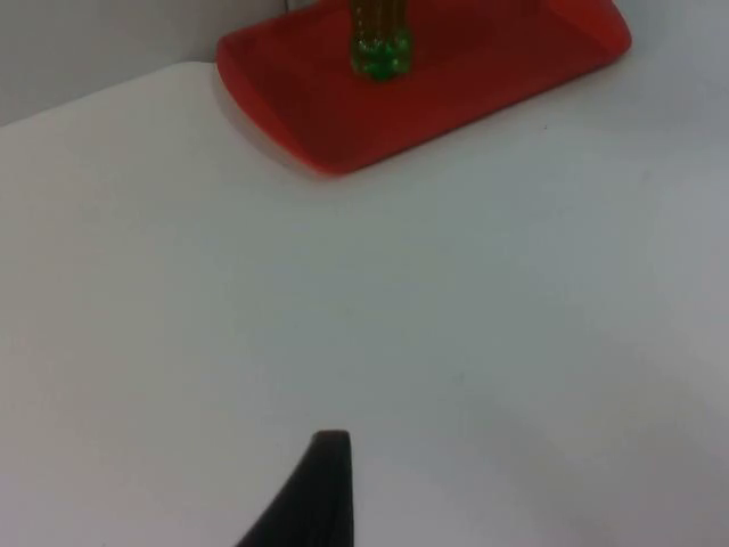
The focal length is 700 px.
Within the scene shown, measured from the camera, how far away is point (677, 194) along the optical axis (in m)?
0.567

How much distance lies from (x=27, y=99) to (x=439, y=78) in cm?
39.7

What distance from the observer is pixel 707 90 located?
65.2 centimetres

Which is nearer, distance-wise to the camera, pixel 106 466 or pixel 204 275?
pixel 106 466

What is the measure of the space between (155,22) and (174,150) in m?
0.148

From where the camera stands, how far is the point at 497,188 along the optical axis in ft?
1.921

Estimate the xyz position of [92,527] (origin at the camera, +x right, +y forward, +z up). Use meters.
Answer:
(-0.164, 0.418, -0.143)

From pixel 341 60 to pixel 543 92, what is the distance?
20.5 centimetres

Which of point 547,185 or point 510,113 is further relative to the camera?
point 510,113

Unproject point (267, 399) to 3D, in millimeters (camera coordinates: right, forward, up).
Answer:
(-68, 467, -76)

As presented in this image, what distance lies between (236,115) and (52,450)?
1.172ft

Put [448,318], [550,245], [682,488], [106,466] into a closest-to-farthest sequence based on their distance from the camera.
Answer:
[682,488] → [106,466] → [448,318] → [550,245]

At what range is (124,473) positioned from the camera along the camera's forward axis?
44.0 cm

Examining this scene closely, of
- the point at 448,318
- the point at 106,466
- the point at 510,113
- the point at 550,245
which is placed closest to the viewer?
the point at 106,466

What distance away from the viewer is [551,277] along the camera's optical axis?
0.520 m

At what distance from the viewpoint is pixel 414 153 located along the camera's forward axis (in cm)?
62.2

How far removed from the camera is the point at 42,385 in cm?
48.7

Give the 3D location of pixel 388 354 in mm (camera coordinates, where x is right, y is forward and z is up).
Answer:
(14, 484, -48)

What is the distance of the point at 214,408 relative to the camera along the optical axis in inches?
18.34

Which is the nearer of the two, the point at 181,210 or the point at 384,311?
the point at 384,311

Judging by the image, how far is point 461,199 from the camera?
0.580 metres

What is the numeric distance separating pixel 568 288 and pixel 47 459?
1.222ft

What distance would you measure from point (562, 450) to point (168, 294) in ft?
1.000
